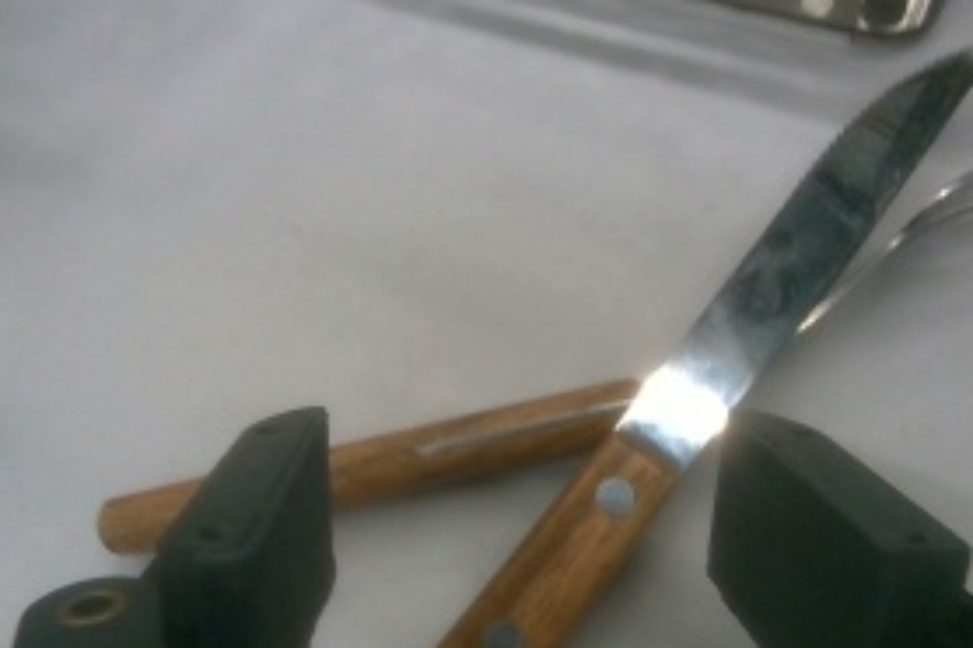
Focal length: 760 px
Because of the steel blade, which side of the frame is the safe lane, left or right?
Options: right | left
left
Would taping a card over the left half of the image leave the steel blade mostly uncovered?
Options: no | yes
yes
